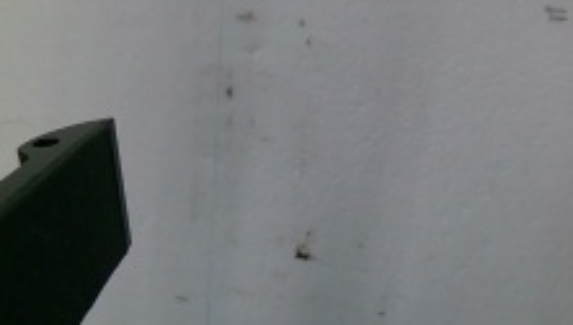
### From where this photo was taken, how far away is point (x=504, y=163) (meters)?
approx. 0.225 meters

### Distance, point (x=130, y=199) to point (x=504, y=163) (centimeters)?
approx. 16.0 centimeters

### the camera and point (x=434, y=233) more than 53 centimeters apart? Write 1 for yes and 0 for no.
0

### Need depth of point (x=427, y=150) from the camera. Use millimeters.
approx. 229 millimeters

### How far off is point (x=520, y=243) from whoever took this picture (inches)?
approx. 9.0 inches

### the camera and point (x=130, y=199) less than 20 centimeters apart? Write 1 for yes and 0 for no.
0

